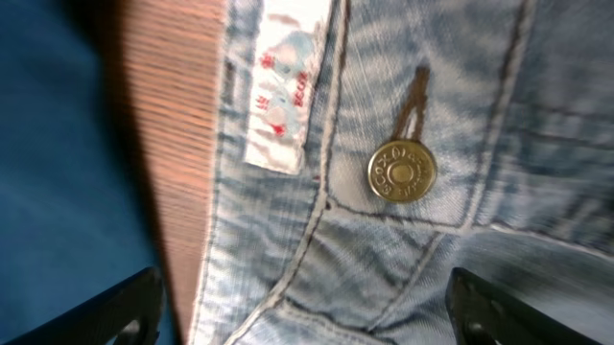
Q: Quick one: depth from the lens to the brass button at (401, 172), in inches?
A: Approximately 3.9 inches.
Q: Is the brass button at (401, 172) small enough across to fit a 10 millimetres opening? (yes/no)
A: No.
